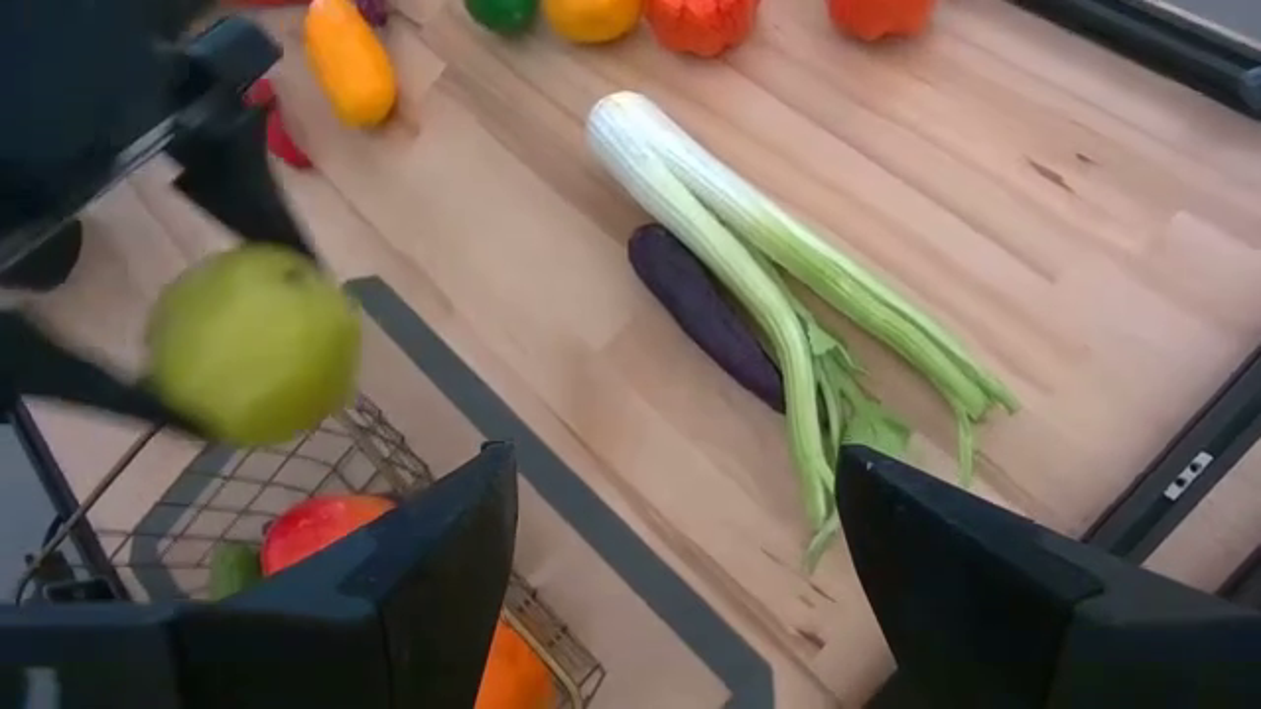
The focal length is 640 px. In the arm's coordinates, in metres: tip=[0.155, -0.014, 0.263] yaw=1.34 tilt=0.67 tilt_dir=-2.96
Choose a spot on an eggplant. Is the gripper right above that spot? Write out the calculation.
Eggplant: at (712, 314)
Going straight down, the gripper lands at: (792, 507)
Error right in the image ≈ -0.039 m
Error up in the image ≈ 0.112 m
Image right, in the arm's axes = (cos(yaw), sin(yaw)) = (cos(1.34), sin(1.34)) = (0.229, 0.973)
Image up, in the arm's axes = (-sin(yaw), cos(yaw)) = (-0.973, 0.229)
Move = error right × image right + error up × image up = -0.039 × (0.229, 0.973) + 0.112 × (-0.973, 0.229) = (-0.118, -0.012) m
New position = tip + move = (0.155, -0.014) + (-0.118, -0.012) = (0.037, -0.026) m
Length of the move = √((-0.118)² + (-0.012)²) = 0.119 m
Lined up (within 0.02 m)? 0.119 ≥ 0.02, so no
